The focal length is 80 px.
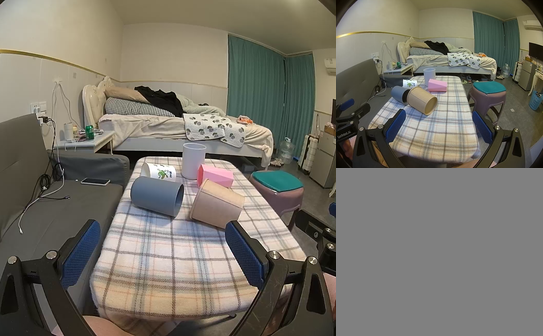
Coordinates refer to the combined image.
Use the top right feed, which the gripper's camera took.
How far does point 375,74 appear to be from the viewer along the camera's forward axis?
79.4 centimetres

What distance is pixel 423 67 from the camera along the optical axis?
156.2 cm

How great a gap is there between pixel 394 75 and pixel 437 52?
40.63 inches

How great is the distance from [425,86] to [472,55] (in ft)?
4.558

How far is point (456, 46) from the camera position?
2635 millimetres

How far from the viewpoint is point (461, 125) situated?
230 millimetres

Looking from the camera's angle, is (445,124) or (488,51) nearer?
(445,124)

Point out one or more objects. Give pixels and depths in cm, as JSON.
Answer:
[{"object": "pink angular cup", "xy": [437, 85], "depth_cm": 40.1}, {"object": "tan cup", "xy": [422, 100], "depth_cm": 25.2}, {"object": "teal cushion", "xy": [489, 87], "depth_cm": 54.0}, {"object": "white printed cup", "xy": [410, 83], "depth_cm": 41.7}, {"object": "blue-grey cup", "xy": [398, 95], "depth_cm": 31.1}]

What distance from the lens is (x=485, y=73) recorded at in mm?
1465

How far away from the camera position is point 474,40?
2465mm

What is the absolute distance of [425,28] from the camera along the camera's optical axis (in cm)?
240.0

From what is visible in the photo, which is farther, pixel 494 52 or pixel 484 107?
pixel 494 52

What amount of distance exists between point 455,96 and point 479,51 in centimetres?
305.2

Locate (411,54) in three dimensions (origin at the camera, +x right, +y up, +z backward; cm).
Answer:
(-65.3, 73.4, -165.3)

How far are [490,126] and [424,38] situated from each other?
125.71 inches

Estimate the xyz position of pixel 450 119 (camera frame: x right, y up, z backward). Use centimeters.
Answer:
(3.9, -11.3, -25.8)

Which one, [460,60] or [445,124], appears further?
[460,60]

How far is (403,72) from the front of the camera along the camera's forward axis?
119.0 cm
